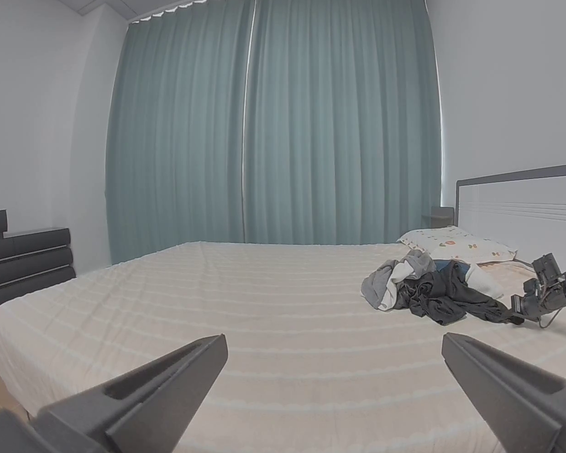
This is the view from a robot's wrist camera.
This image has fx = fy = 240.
closest to cam between the point at column 418, row 252 and the point at column 228, row 150? Answer: the point at column 418, row 252
Checking: how far is the point at column 326, row 31 from my camera right now (feet)? Answer: 5.7 feet
Quick check: how far is the point at column 242, row 167 from the point at column 343, row 34 (feet)? Answer: 4.9 feet
What distance is the point at column 343, row 34 from the camera at (feet)? Answer: 5.6 feet
how far away is the point at column 220, row 99 from the camera in this shot
I need it in feet. Answer: 6.5 feet
Could you check if the point at column 242, row 167 is closer to the camera than 3.6 feet? Return a boolean. Answer: false
